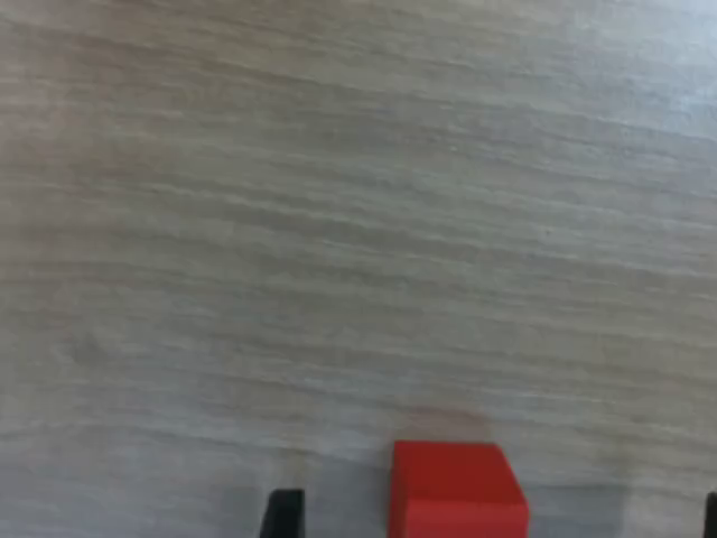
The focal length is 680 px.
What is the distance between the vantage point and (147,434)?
0.156 m

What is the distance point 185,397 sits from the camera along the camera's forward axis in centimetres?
15.5

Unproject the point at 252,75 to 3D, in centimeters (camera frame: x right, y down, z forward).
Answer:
(-2.1, -3.9, 13.8)

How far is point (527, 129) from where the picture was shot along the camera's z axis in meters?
0.144

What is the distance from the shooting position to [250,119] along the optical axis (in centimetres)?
14.0

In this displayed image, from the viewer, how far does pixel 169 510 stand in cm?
16.2

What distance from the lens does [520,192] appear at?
14.7 centimetres

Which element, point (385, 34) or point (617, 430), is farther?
point (617, 430)

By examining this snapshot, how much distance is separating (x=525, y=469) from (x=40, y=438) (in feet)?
0.367

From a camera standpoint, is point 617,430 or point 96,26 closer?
point 96,26

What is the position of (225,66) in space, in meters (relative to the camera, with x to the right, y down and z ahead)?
(-0.026, -0.041, 0.137)

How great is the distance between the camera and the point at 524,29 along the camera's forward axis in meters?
0.139

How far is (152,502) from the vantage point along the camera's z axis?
0.161m

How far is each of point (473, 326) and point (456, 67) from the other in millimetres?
56

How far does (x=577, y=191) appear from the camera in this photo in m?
0.148

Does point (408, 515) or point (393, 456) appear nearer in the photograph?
point (408, 515)

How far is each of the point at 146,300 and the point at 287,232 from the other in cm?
3.4

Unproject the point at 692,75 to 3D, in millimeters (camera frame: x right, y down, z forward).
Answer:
(69, -40, 143)

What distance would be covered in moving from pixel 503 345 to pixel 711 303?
0.157 feet

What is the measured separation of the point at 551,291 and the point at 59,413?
11.3 centimetres

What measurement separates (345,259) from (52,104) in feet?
0.218
